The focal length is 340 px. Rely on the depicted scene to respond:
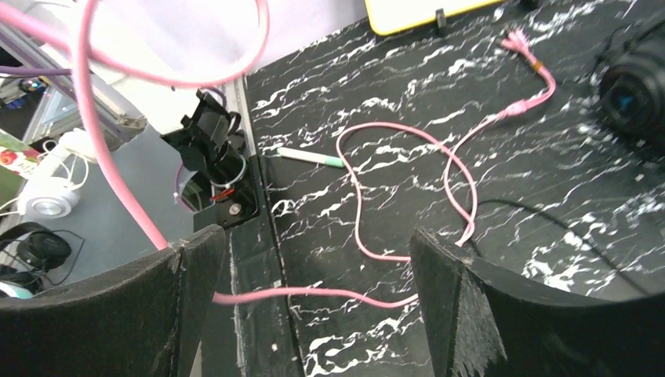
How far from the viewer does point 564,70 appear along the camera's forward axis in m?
0.471

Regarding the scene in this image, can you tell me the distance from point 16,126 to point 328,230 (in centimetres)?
100.4

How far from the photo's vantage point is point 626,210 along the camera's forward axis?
34.9 centimetres

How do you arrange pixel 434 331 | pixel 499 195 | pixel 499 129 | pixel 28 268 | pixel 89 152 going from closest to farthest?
pixel 434 331 < pixel 499 195 < pixel 499 129 < pixel 28 268 < pixel 89 152

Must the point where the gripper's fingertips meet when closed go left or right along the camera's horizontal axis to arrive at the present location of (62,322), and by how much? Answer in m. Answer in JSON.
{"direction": "left", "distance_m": 0.040}

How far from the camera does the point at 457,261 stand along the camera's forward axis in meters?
0.099

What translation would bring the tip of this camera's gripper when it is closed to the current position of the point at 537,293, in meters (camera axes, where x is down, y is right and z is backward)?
(0.005, 0.053, 0.076)

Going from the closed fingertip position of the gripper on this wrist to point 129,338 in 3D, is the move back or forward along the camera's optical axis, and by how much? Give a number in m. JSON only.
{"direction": "back", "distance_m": 0.071}

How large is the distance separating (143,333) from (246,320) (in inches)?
14.32

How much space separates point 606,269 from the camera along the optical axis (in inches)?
12.85

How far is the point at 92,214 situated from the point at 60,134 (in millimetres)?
334

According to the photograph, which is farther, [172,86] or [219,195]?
[219,195]

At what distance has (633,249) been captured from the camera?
12.93 inches

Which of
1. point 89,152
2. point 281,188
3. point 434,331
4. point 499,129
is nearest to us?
point 434,331

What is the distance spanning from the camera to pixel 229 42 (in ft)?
2.306

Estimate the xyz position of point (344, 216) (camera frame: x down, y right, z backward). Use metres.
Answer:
(0.032, 0.015, -0.456)

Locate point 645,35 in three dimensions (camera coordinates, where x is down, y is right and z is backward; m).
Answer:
(-0.171, 0.342, -0.369)

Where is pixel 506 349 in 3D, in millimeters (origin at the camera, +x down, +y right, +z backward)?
(32, 35, -69)

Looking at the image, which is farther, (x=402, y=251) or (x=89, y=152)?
(x=89, y=152)

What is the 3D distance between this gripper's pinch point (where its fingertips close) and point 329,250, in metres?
0.292

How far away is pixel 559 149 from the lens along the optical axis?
1.342 feet

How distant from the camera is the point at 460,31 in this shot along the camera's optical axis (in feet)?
1.917

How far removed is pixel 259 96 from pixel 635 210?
1.968 feet

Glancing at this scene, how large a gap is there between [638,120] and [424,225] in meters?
0.246

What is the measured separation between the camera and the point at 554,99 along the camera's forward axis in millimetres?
450

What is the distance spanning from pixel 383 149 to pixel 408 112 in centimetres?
7.7

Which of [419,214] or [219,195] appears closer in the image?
[419,214]
